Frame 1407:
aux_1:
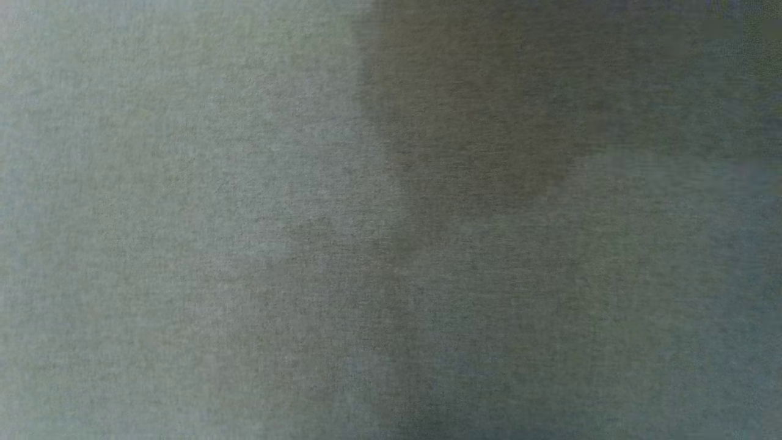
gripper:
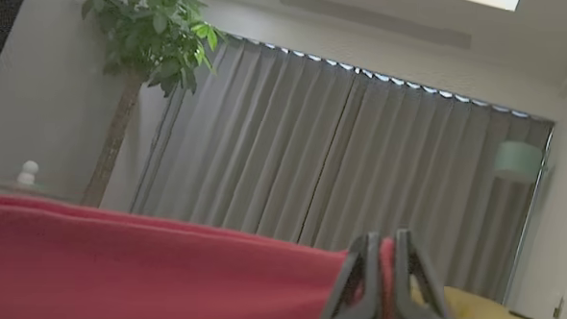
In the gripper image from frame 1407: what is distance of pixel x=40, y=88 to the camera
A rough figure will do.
3.0 metres

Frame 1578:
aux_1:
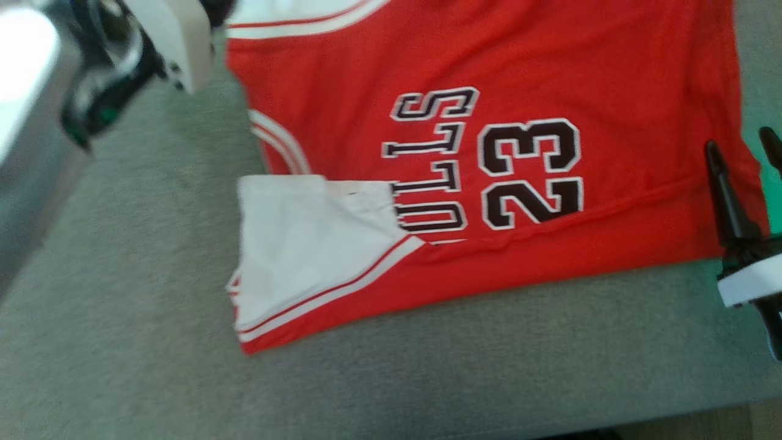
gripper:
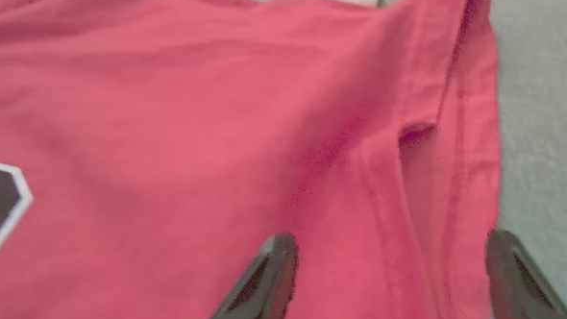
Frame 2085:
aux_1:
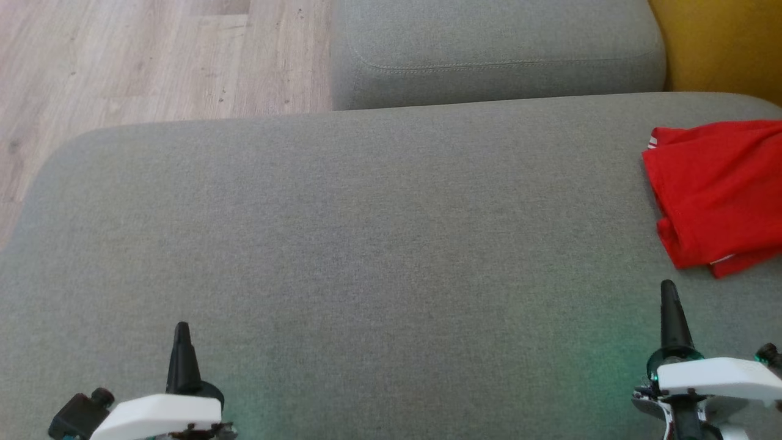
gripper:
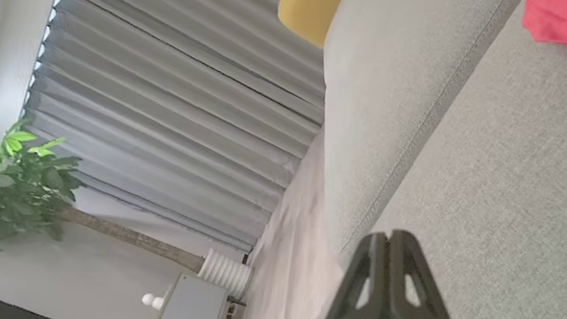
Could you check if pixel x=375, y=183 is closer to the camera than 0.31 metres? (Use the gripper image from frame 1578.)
Yes

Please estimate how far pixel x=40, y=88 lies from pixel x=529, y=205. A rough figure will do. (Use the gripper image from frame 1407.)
3.1 metres

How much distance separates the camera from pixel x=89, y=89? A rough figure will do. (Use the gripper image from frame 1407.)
3.3 metres

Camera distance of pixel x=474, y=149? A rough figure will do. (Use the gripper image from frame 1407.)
3.3 metres

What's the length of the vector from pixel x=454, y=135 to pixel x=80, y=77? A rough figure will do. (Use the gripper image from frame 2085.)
3.9 metres

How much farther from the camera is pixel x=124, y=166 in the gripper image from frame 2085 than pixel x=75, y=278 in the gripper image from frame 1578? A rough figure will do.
4.0 metres

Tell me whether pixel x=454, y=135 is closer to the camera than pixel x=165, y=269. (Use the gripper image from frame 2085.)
Yes

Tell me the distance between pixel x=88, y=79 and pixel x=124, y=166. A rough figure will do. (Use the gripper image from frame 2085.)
0.7 metres

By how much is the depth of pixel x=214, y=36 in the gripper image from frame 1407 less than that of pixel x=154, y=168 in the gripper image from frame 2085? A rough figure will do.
0.7 metres

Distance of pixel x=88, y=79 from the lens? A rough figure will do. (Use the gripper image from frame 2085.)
3.9 metres

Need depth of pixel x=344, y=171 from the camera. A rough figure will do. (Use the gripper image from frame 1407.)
3.5 metres

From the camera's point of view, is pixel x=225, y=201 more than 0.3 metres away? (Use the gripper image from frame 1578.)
No

